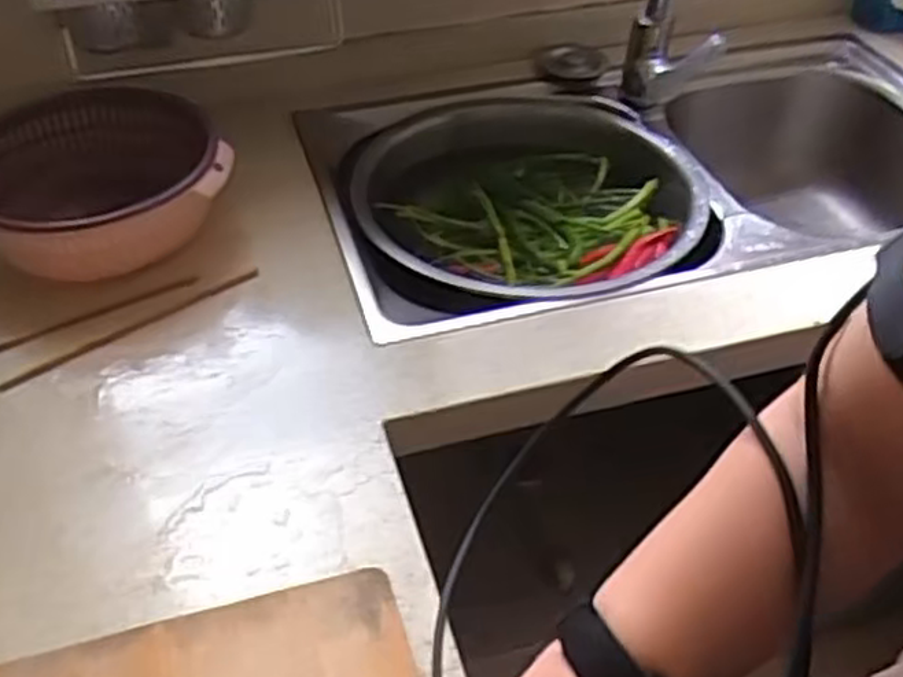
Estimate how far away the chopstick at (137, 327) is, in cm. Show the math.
Edge pixels: (0, 389), (258, 269)
True size ≈ 24.8 cm
Apparent size = sqrt((258 - 0)^2 + (389 - 269)^2) = 285 px
Focal length ≈ 920 px
Distance from the camera = focal length * true size / apparent size = 920 * 24.8 / 285 = 80.1 cm
